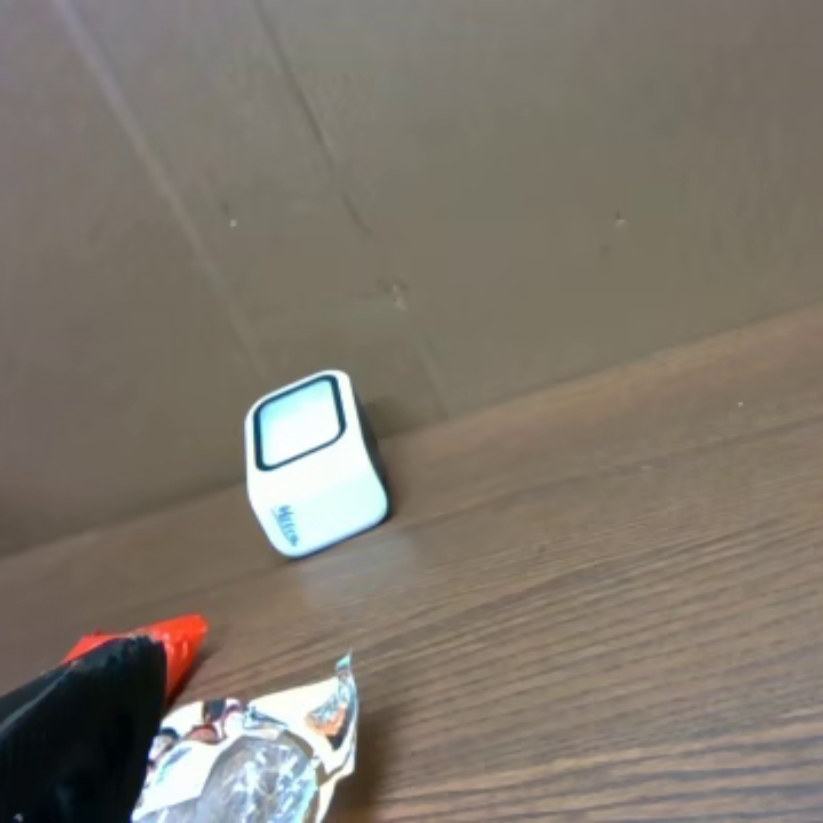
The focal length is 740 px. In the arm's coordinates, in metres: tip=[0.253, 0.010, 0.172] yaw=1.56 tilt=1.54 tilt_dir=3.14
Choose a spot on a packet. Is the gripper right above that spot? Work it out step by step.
Packet: at (250, 757)
Spot straight below the gripper: below the image
Gap right in the image ≈ -0.185 m
Gap up in the image ≈ 0.155 m
Image right, in the arm's axes = (cos(yaw), sin(yaw)) = (cos(1.56), sin(1.56)) = (0.011, 1.000)
Image up, in the arm's axes = (-sin(yaw), cos(yaw)) = (-1.000, 0.011)
Move = gap right × image right + gap up × image up = -0.185 × (0.011, 1.000) + 0.155 × (-1.000, 0.011) = (-0.157, -0.183) m
Target = tip + move = (0.253, 0.010) + (-0.157, -0.183) = (0.096, -0.173) m
Distance to move = √((-0.157)² + (-0.183)²) = 0.241 m
Lined up (within 0.02 m)? 0.241 ≥ 0.02, so no
